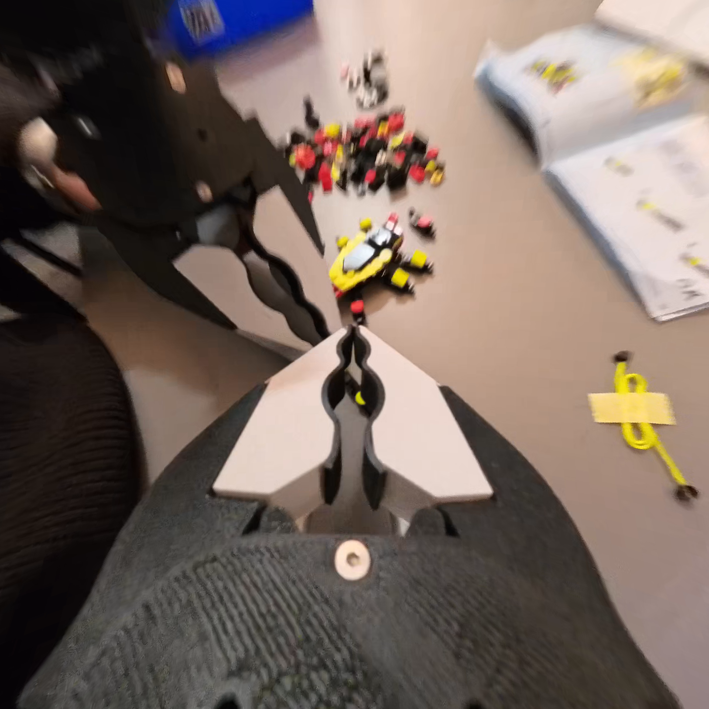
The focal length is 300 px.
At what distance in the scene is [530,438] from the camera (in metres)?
0.160

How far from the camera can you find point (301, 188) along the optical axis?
157 millimetres

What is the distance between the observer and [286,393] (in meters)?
0.091

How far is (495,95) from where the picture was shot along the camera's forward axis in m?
0.252

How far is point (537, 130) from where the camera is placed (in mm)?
212

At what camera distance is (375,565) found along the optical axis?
1.95 inches

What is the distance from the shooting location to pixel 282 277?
0.198 m

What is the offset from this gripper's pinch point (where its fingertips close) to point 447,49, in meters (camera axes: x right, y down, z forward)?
(0.090, -0.282, 0.136)

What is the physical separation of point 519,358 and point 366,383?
0.117m

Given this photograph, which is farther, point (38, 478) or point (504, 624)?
point (38, 478)

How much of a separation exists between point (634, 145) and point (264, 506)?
0.311m

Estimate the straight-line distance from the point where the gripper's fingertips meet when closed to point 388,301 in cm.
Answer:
6.3

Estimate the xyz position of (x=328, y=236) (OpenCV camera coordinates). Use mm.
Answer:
(-21, -94, 238)

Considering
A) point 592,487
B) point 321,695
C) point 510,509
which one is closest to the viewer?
point 321,695

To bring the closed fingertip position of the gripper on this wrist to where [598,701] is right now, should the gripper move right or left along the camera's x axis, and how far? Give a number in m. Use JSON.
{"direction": "right", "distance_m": 0.030}

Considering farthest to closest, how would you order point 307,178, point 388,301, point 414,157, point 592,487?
point 307,178 > point 414,157 > point 388,301 > point 592,487

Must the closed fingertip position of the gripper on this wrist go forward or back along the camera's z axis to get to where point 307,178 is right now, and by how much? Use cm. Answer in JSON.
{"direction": "forward", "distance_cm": 10.9}

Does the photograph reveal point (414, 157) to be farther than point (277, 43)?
No

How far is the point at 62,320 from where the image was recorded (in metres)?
0.250

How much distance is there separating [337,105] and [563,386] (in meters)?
0.321

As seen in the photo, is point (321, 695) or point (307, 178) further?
point (307, 178)

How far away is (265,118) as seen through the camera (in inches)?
12.19

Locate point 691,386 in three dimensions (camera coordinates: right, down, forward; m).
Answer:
(0.174, 0.016, 0.154)

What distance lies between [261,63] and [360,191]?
0.258 metres

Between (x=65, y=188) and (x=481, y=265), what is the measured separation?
0.833ft

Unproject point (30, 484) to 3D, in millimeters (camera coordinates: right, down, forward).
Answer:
(-166, 67, 152)

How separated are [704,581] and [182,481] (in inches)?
8.24
